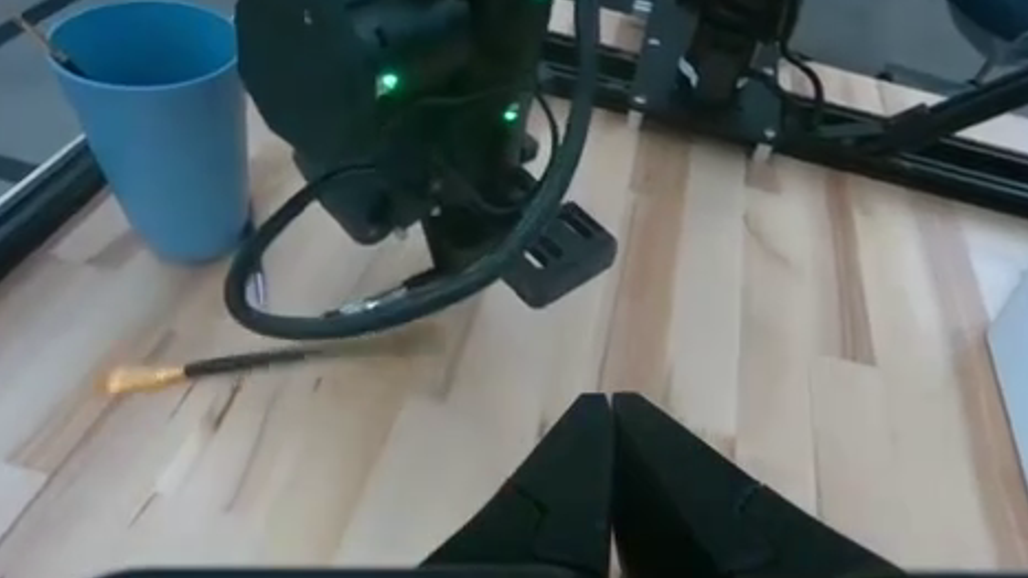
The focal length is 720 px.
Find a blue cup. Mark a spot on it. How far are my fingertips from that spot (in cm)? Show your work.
Where the fingertips would meet: pixel (622, 427), depth ~ 11.0 cm
Blue cup: pixel (155, 120), depth ~ 32.4 cm
Forward = object depth - fingertip depth = 32.4 - 11.0 = 21.4 cm
Right of the fingertips ~ -19.3 cm
Down from the fingertips ~ -10.2 cm
Total distance = sqrt(forward**2 + right**2 + down**2) = sqrt(21.4**2 + (-19.3)**2 + (-10.2)**2) = 30.6 cm
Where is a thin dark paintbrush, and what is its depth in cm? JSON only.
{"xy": [265, 362], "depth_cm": 37.0}
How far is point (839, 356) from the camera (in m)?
0.441
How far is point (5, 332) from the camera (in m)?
0.357
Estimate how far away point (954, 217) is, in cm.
57.0
